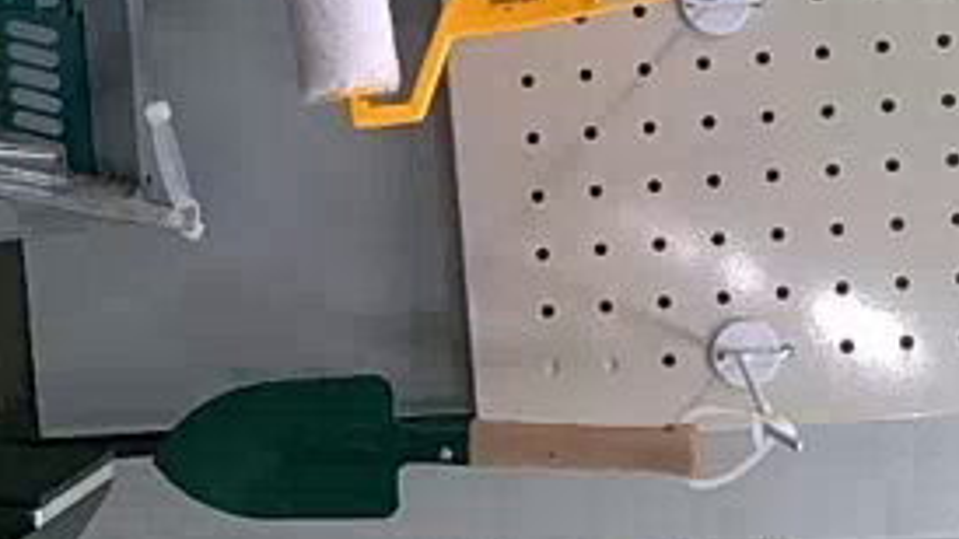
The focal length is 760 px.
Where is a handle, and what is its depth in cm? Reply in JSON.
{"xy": [509, 442], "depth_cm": 30.0}
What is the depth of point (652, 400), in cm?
38.0
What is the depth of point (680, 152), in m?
0.38
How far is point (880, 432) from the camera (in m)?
0.40
